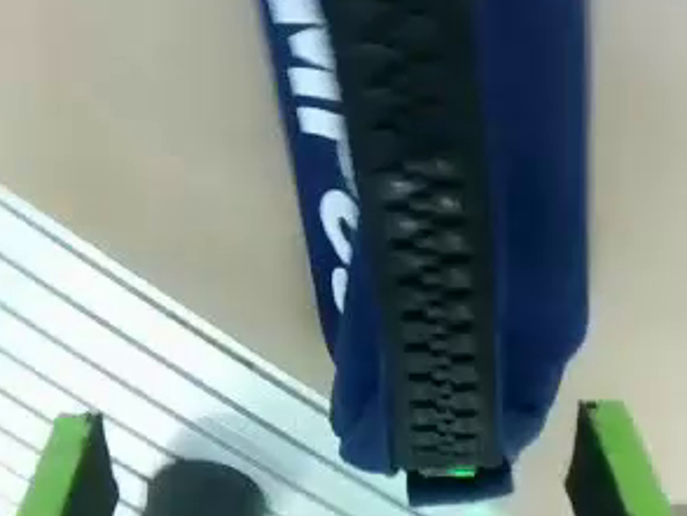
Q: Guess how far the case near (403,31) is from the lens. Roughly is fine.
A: 14 cm
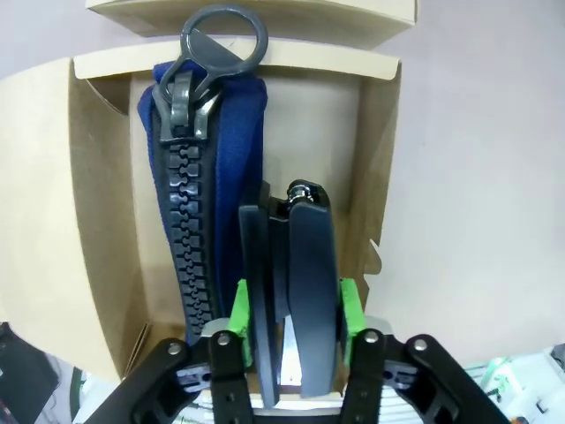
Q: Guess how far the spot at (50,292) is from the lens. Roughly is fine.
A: 19 cm
